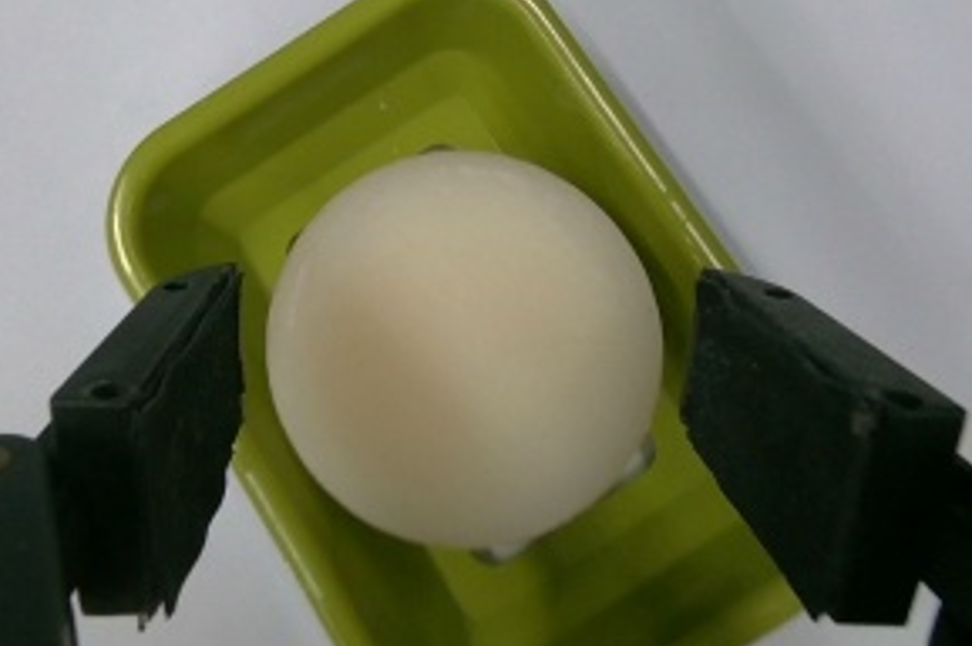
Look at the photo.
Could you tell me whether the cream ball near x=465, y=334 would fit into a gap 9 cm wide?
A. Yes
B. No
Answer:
A
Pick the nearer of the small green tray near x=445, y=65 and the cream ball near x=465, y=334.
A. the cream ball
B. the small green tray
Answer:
A
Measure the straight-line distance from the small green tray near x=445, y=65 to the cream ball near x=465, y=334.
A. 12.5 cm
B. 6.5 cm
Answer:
B
